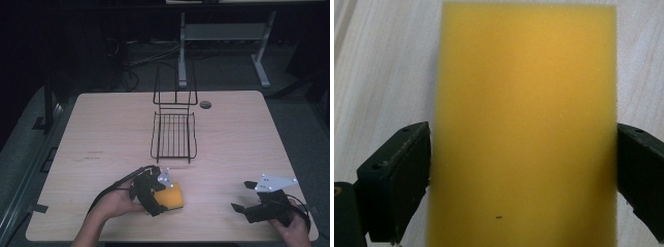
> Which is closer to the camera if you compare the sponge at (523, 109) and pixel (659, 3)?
The sponge at (523, 109)
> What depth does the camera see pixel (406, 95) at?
~5.0 inches
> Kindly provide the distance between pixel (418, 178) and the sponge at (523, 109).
~1.7 inches
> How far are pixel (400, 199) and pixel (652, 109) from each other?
~4.9 inches
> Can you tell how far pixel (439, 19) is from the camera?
~5.1 inches
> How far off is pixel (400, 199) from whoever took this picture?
~2.8 inches
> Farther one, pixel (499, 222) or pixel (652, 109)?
Pixel (652, 109)
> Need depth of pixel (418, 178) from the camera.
~3.2 inches
